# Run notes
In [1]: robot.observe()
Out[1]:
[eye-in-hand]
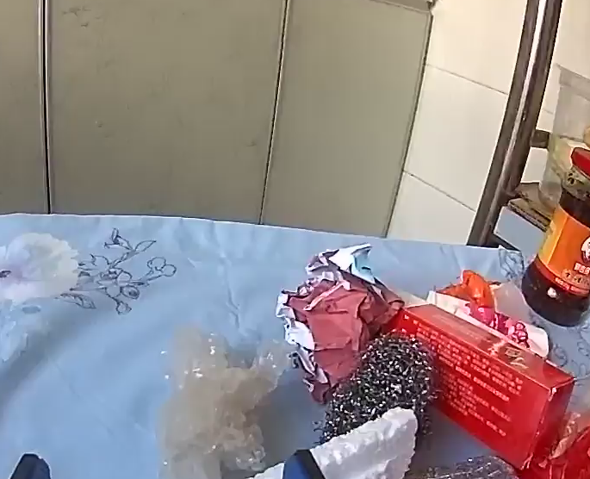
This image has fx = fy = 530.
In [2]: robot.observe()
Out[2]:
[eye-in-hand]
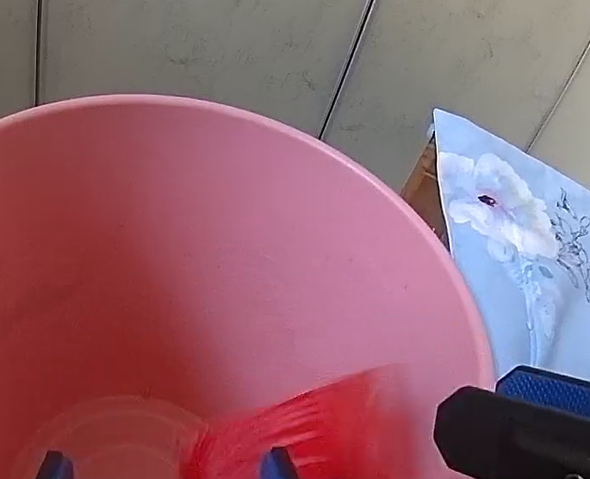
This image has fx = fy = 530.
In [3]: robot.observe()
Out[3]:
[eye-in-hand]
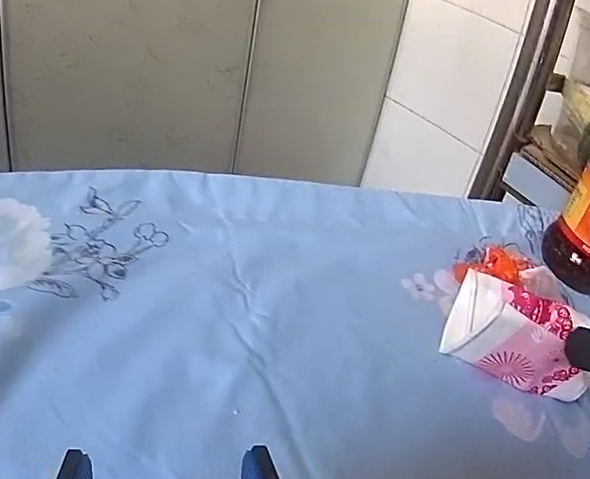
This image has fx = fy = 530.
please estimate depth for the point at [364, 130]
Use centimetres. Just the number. 114.5
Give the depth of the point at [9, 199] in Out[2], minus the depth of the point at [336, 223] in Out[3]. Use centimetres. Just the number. -13.7
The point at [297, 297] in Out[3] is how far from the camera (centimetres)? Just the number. 28.2
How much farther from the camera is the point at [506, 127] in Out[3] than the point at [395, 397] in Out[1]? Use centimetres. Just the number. 29.8
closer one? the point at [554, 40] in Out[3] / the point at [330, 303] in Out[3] point at [330, 303] in Out[3]
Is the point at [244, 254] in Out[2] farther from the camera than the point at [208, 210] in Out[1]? Nope
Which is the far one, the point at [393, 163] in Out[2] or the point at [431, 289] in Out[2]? point at [393, 163] in Out[2]
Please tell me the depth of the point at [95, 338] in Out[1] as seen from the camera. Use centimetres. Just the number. 27.6
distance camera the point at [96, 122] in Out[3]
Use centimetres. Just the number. 72.0
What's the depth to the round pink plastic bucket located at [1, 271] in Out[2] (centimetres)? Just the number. 22.2
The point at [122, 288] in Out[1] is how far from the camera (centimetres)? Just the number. 31.9
